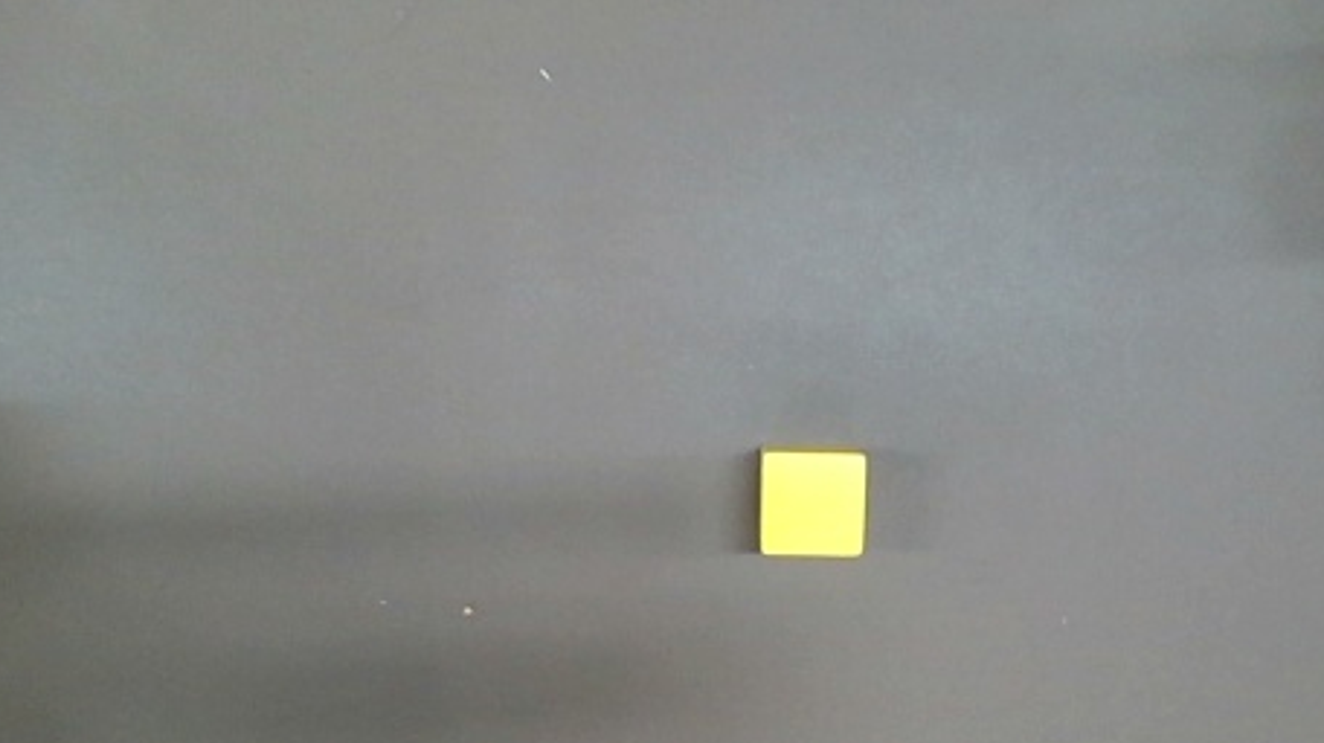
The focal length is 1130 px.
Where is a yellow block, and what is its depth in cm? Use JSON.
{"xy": [811, 486], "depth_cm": 53.0}
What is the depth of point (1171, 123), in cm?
55.4
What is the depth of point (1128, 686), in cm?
59.3
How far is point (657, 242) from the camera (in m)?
0.565
